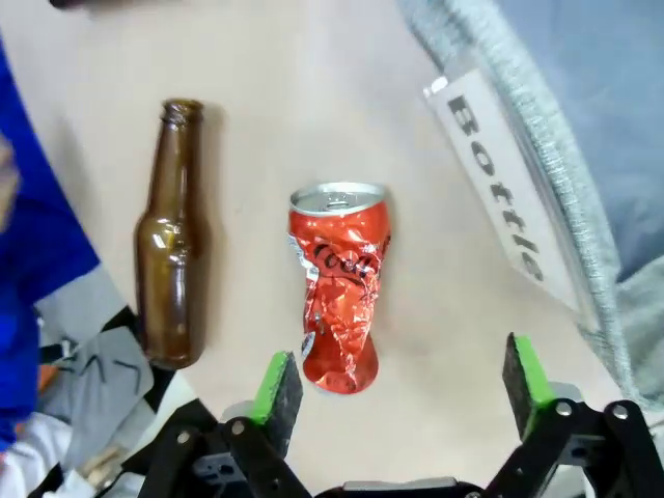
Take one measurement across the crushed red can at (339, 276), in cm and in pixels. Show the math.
Actual span ≈ 12.3 cm
Opposite edges: (339, 183), (339, 392)
Apparent span = 392 - 183 = 209 px
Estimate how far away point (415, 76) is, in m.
0.18
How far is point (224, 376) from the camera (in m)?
0.31
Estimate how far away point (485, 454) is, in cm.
26.9
